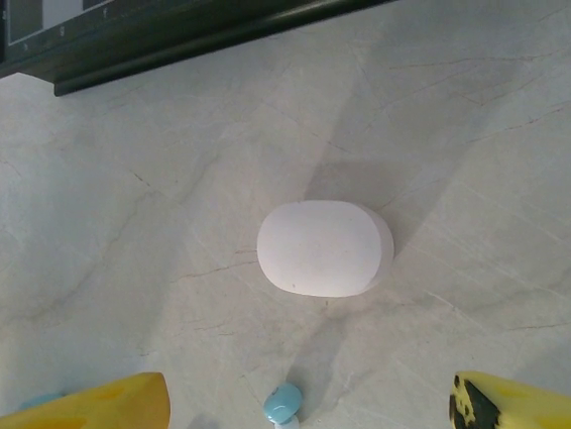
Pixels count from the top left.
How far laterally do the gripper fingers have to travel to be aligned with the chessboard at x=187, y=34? Left: 6.4 cm
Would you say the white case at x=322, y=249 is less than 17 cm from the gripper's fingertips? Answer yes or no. Yes
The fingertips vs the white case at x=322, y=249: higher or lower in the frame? Lower
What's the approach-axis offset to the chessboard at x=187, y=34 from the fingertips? Roughly 17.2 cm
